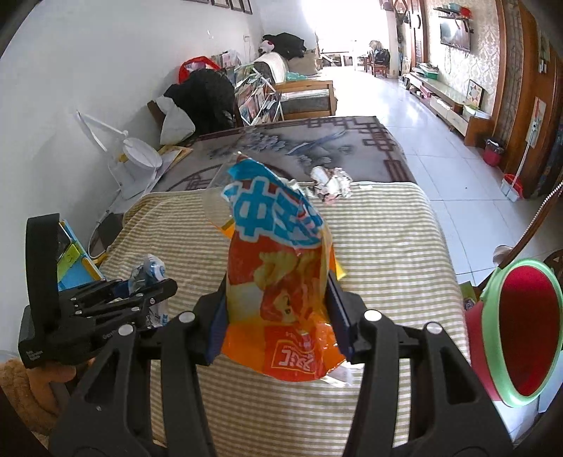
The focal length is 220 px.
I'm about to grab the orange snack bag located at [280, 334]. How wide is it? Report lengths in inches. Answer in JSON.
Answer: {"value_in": 1.8}
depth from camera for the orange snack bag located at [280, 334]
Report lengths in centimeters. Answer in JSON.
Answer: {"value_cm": 9.7}
